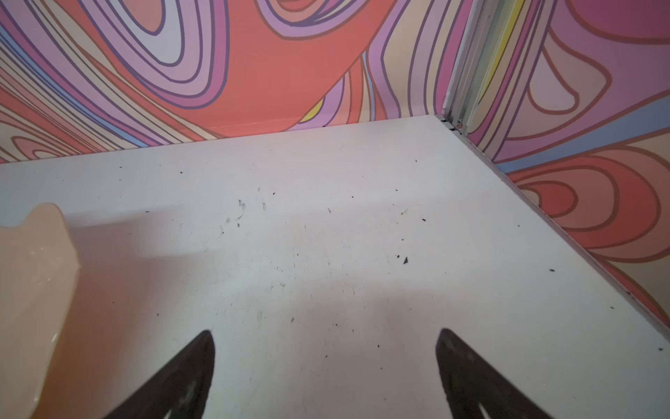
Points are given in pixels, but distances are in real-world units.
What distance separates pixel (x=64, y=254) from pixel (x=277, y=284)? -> Approx. 147 millimetres.
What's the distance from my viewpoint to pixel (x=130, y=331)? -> Approx. 176 millimetres.
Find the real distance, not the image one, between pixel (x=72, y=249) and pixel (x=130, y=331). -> Approx. 68 millimetres.
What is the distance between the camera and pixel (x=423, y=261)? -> Approx. 204 millimetres.
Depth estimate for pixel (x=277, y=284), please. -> Approx. 198 millimetres.
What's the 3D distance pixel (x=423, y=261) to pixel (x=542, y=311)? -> Approx. 84 millimetres.
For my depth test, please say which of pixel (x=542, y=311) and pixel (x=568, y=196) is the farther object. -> Pixel (x=568, y=196).
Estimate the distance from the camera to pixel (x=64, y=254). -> Approx. 160 millimetres.
